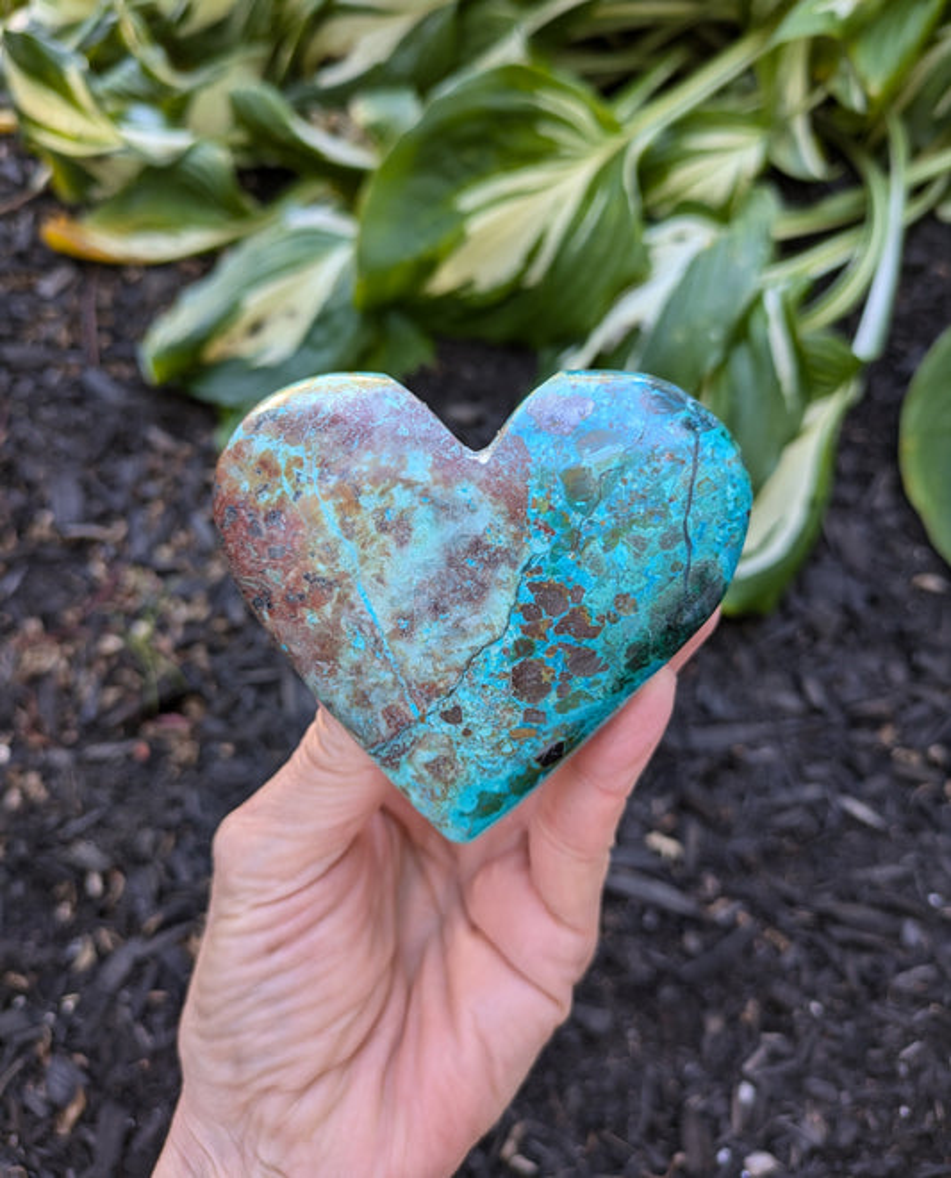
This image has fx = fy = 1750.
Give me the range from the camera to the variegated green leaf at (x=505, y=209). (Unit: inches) Roughly 29.3 inches.
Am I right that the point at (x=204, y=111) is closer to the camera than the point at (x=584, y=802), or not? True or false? False.
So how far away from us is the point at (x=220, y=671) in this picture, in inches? Roughly 29.1 inches.
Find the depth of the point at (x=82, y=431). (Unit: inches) Roughly 31.1 inches.
